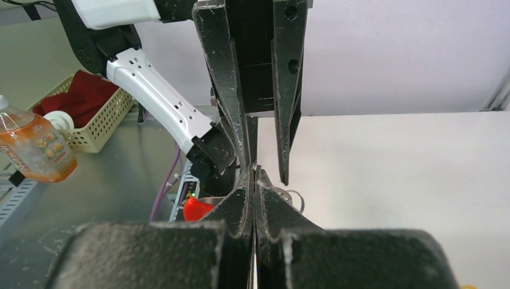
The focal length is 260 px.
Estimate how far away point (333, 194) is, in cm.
52.7
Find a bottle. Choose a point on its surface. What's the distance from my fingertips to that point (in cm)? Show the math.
Where the fingertips would meet: at (254, 174), depth ≈ 14.9 cm
Bottle: at (36, 149), depth ≈ 50.9 cm
Ahead = object depth - fingertip depth = 50.9 - 14.9 = 36.0 cm
Right of the fingertips ≈ -43.6 cm
Down from the fingertips ≈ -0.8 cm
Total distance = √(ahead² + right² + down²) = √(36.0² + (-43.6)² + (-0.8)²) = 56.5 cm
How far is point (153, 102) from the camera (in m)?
0.432
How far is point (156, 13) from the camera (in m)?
0.296
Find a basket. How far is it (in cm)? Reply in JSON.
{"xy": [85, 138], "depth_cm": 60.5}
